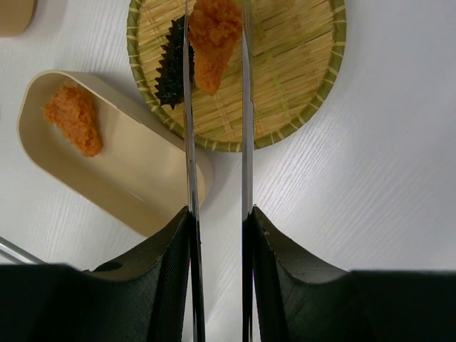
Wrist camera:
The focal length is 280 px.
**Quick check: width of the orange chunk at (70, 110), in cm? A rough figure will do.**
My estimate is 4 cm.

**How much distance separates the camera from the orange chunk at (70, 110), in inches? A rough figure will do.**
Looks like 10 in.

